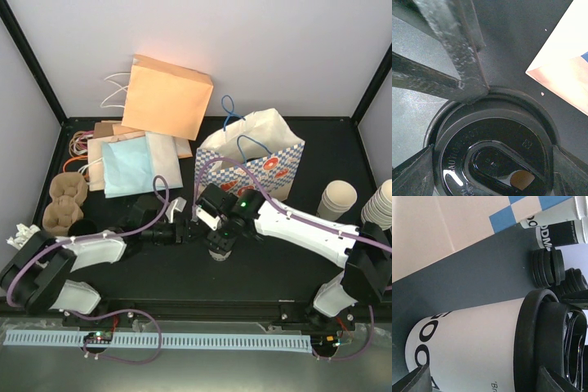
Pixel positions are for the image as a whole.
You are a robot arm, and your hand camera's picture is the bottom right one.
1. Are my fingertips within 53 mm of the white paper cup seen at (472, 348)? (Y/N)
Y
